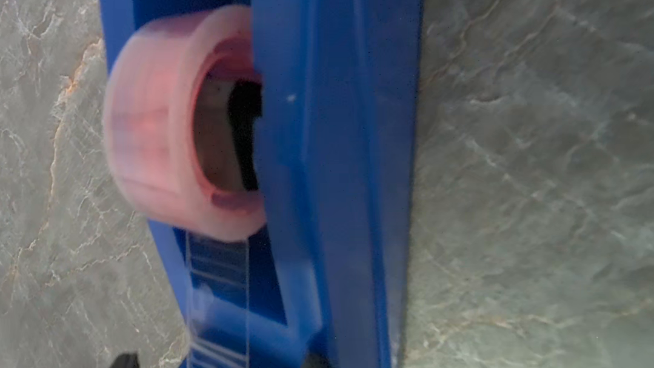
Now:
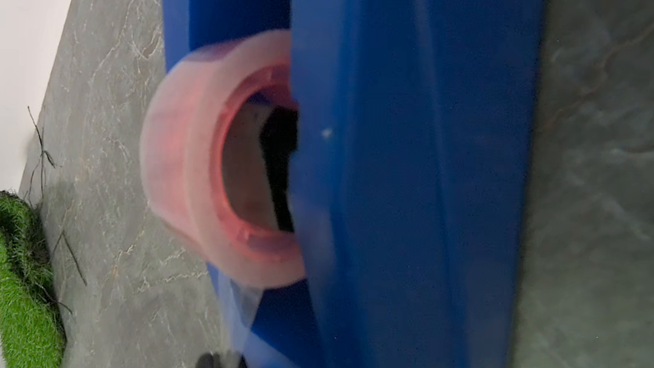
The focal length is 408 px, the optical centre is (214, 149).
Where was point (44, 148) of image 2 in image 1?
out of view
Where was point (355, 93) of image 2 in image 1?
[313, 61]
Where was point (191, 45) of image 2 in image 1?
[137, 21]
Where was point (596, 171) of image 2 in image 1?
[461, 118]
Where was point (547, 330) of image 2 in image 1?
[430, 246]
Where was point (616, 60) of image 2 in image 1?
[472, 31]
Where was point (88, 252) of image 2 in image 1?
out of view
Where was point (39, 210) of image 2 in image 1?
out of view
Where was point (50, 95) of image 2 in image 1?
out of view
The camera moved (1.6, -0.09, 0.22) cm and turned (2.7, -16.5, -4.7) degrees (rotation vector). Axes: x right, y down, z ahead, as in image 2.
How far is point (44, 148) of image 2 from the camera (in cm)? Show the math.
In image 1: out of view, so can't triangulate
Depth by eye ~ 47.2 cm
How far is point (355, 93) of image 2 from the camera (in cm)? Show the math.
In image 1: (313, 61)
Lens distortion: small
Corrected for the turn = (313, 61) rotated by (-2.7, 16.5, 4.7) degrees = (456, 86)
Shift in x = 456 - 355 = 101 px
Pixels from centre = 456 - 214 = 242 px
Depth = (focal length * move right - pixels from centre * move ahead) / shift = (408 * 1.6 - 242 * 0.22) / 101 = (652.8 - 53.24) / 101 = 599.56 / 101 = 5.9 cm
